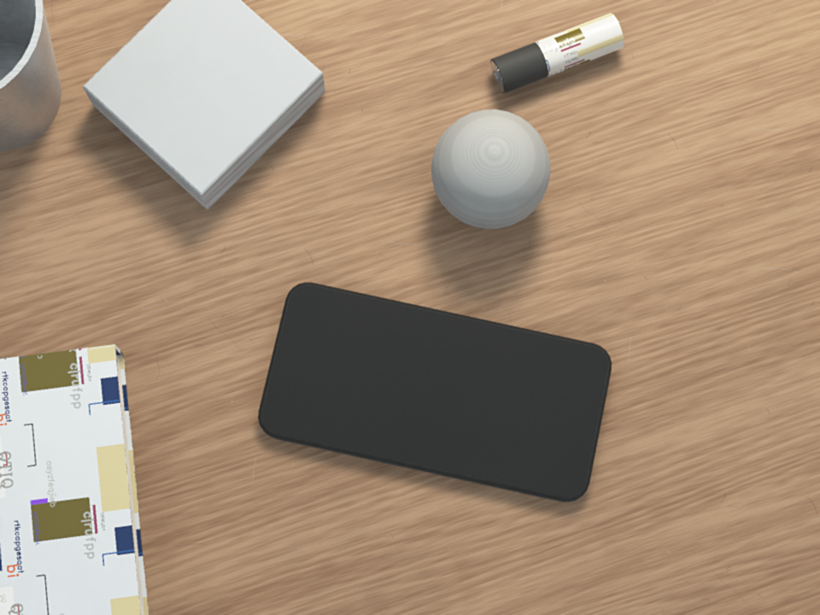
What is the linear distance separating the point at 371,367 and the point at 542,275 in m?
0.096

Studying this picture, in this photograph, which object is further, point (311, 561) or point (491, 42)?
point (491, 42)

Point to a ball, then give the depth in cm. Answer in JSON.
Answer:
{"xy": [490, 169], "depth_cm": 71.2}

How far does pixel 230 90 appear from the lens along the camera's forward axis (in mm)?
748

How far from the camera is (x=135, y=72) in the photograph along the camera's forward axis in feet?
2.460

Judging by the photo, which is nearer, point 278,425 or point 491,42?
point 278,425

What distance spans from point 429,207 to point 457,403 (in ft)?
0.329

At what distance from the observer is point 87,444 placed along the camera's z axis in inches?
28.11

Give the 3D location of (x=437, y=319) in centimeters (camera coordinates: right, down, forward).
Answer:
(1.3, 0.6, 74.5)

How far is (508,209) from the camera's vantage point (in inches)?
28.42

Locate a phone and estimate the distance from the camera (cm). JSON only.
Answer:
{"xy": [436, 392], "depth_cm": 73.7}

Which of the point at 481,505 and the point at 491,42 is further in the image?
the point at 491,42

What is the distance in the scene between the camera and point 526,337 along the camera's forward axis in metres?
0.744

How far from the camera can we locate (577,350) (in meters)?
0.742

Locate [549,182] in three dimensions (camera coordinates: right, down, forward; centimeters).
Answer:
(6.9, -6.2, 76.9)

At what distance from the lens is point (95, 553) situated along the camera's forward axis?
0.704 meters

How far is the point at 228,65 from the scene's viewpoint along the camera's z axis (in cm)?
75.1

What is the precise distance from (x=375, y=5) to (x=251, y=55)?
0.249ft
